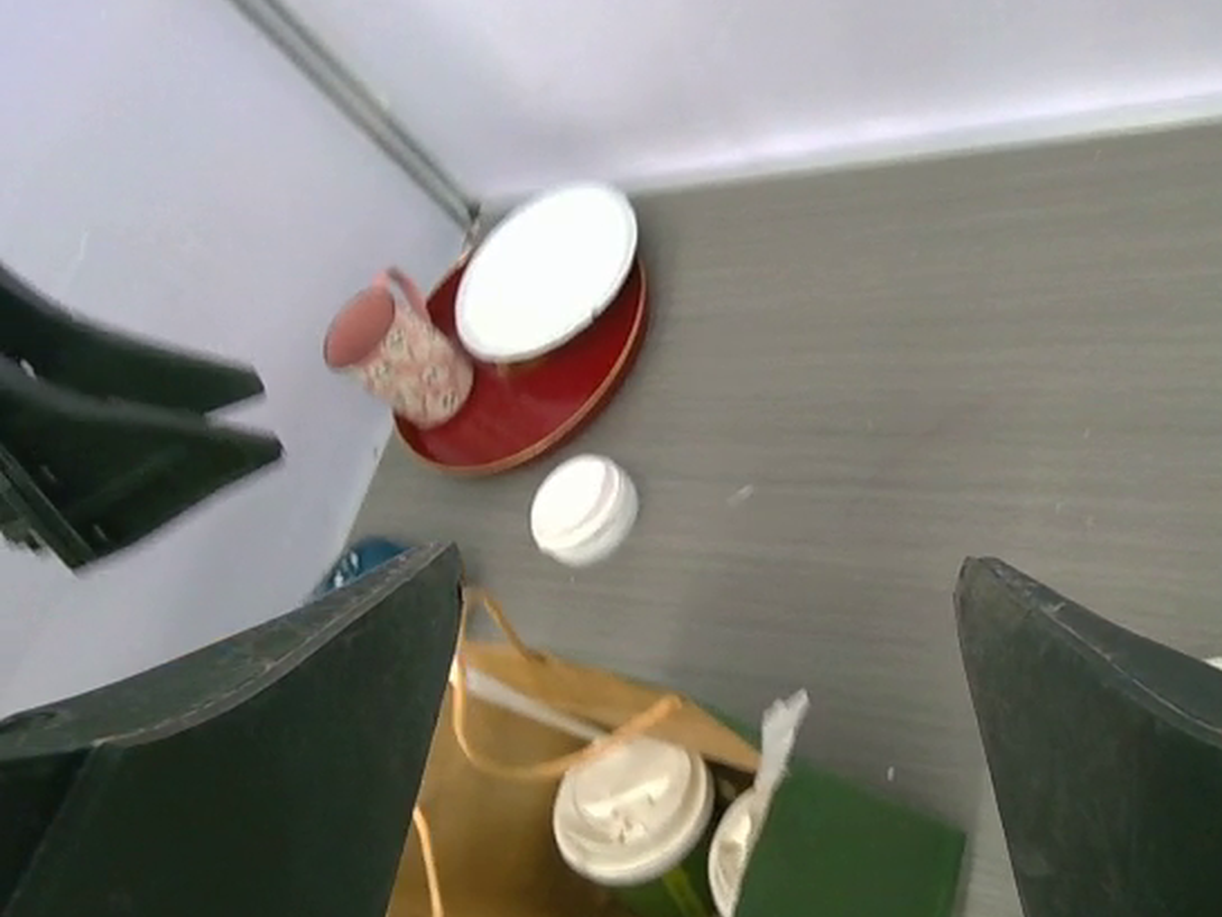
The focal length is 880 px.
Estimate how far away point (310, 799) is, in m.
0.098
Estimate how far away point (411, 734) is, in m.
0.129
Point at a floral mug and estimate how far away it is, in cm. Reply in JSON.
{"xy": [400, 348], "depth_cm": 79.5}
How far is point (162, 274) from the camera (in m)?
0.772
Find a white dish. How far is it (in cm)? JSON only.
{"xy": [548, 270], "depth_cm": 86.4}
